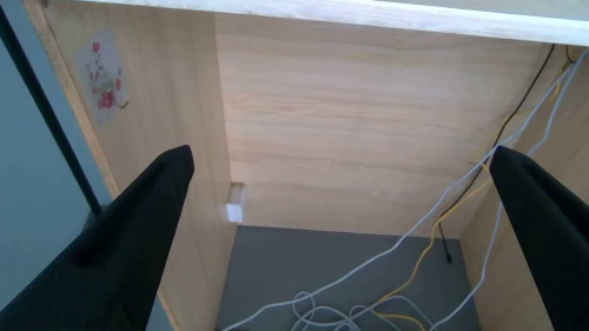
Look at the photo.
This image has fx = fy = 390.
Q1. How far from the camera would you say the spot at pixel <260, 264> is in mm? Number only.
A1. 1166

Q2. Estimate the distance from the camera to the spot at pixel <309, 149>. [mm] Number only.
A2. 1022

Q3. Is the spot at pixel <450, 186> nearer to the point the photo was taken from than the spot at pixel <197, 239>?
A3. no

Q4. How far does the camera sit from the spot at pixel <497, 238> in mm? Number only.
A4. 1004

